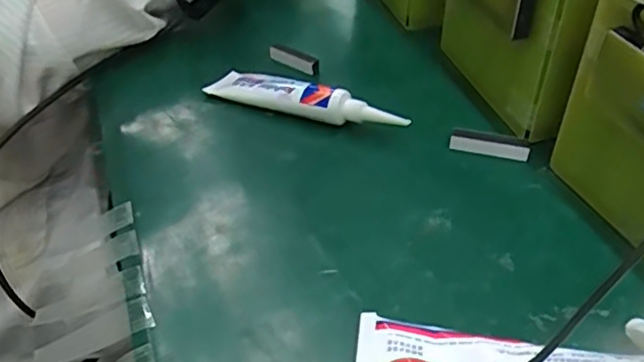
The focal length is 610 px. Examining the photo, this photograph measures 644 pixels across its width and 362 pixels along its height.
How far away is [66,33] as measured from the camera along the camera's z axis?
0.47 m

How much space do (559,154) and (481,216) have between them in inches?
2.67

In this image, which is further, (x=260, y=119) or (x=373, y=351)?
(x=260, y=119)

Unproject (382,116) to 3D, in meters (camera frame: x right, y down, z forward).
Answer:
(0.042, -0.044, 0.419)

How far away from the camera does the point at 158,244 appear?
0.35 m

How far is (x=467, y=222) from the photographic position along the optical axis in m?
0.36

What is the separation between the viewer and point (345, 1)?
0.69 m

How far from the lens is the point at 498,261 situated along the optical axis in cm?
33.9

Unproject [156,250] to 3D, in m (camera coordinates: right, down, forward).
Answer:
(-0.095, 0.040, 0.348)

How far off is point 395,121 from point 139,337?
0.704 feet

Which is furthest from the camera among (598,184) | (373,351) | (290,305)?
(598,184)

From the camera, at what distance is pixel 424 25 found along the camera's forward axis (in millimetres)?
532

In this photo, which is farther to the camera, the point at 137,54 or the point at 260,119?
the point at 137,54

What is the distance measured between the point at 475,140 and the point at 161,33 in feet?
0.93

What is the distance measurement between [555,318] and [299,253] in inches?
5.49

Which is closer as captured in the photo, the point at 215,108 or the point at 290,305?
the point at 290,305

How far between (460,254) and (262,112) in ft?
0.61

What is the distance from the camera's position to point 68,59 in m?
0.46

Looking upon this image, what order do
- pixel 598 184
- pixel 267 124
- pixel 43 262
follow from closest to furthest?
pixel 598 184 → pixel 267 124 → pixel 43 262

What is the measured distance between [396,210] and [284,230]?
0.232 ft

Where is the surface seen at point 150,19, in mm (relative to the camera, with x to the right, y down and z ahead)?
(-143, -135, 508)

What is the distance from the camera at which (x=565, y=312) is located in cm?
31.3

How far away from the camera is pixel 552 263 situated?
1.105ft
